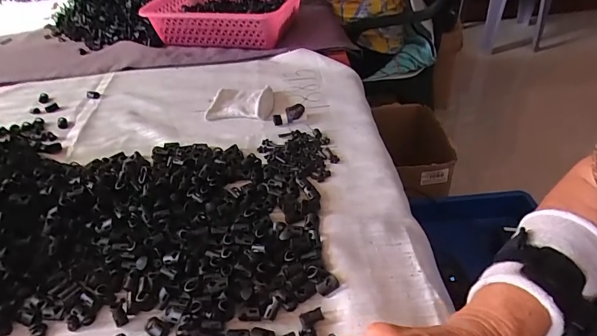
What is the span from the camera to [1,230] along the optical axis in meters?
0.366

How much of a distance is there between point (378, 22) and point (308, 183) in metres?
0.388

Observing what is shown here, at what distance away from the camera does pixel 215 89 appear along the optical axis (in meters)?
0.607

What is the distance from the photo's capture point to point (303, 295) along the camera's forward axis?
1.108 ft

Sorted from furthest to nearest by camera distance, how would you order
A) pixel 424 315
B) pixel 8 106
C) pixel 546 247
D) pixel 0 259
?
pixel 8 106 > pixel 0 259 > pixel 424 315 > pixel 546 247

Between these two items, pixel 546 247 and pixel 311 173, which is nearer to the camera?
pixel 546 247

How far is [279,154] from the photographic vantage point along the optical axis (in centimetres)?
46.8

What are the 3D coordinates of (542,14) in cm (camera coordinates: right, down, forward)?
(89.0, -56.2, 138.7)

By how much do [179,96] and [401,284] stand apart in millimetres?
452

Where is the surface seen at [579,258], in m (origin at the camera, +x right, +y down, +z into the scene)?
(0.191, 0.061, 0.258)

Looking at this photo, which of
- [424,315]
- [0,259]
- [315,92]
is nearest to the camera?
[424,315]

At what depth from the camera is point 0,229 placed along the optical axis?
14.40 inches

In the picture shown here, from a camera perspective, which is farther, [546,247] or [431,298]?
[431,298]

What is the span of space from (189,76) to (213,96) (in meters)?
0.092

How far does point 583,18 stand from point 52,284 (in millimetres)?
1332

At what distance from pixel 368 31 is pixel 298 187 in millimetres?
401

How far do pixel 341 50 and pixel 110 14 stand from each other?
54.9 centimetres

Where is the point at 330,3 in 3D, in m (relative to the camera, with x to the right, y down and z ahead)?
(0.059, -0.304, 0.700)

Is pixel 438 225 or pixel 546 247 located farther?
pixel 438 225

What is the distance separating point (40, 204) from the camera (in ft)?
1.308

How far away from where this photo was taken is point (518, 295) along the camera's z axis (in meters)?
0.243

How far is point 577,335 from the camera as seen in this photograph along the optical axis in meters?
0.245

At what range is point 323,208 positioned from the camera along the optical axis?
0.407 metres
